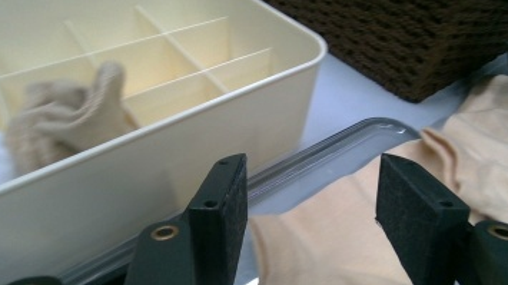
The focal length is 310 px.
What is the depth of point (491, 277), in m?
0.056
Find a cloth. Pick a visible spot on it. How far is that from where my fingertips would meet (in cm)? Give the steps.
Where the fingertips would meet: at (307, 181), depth ≈ 11.4 cm
Cloth: at (70, 118), depth ≈ 12.9 cm
Ahead = object depth − fingertip depth = 12.9 − 11.4 = 1.5 cm
Right of the fingertips ≈ -9.8 cm
Down from the fingertips ≈ -2.5 cm
Total distance = √(ahead² + right² + down²) = √(1.5² + (-9.8)² + (-2.5)²) = 10.2 cm
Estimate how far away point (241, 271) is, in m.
0.172
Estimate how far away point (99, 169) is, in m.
0.131
